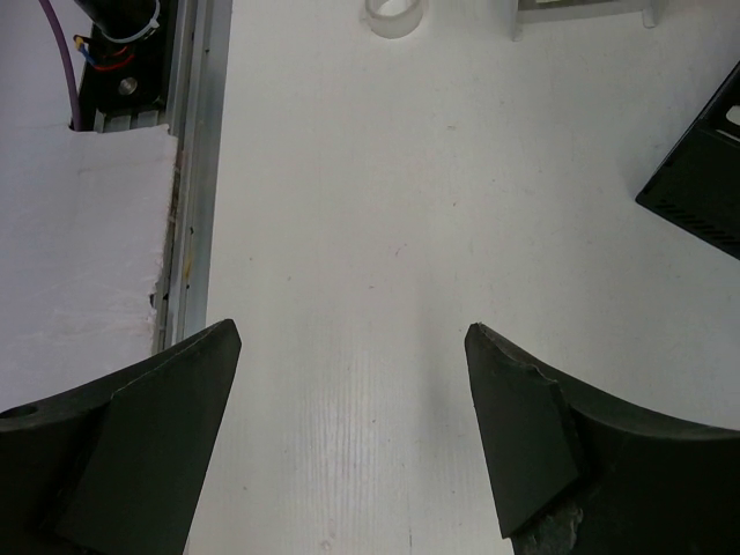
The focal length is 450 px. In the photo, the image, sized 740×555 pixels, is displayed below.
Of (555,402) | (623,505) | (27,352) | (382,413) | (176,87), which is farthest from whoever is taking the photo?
(176,87)

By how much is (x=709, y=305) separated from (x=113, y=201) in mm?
476

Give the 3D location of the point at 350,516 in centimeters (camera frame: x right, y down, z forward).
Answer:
(-1.3, 15.4, 29.8)

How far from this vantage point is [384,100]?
0.382m

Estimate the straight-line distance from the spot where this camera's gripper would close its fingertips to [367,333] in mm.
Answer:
182

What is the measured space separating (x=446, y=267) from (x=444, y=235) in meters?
0.025

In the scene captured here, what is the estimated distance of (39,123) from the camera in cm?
45.9

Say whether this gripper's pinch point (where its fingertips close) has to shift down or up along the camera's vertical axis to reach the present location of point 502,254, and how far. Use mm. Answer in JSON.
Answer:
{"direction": "up", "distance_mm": 38}

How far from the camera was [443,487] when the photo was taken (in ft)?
0.960

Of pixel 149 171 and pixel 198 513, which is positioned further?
pixel 149 171

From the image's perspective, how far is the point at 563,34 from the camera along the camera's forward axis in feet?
1.202

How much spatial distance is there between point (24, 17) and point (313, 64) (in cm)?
37.1

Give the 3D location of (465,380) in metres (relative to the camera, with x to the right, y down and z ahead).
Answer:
(0.065, 0.066, 0.308)

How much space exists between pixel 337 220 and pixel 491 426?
261mm

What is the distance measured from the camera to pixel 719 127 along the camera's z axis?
0.245 meters

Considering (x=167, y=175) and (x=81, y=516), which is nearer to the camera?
(x=81, y=516)

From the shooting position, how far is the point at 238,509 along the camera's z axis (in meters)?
0.314

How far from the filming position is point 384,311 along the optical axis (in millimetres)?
332

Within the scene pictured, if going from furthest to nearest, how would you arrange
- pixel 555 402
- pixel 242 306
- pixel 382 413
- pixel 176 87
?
pixel 176 87, pixel 242 306, pixel 382 413, pixel 555 402

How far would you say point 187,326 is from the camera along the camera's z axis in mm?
373

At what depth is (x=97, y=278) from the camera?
1.269 feet

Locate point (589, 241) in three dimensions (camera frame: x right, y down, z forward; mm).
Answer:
(154, -30, 318)

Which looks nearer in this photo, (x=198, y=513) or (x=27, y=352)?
(x=198, y=513)

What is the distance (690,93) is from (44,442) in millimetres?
424

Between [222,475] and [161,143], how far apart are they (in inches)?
11.66

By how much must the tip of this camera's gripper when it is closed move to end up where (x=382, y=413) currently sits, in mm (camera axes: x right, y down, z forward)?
(14, 73, 163)

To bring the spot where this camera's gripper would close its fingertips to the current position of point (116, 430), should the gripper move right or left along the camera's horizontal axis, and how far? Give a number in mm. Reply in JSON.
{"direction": "left", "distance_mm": 38}
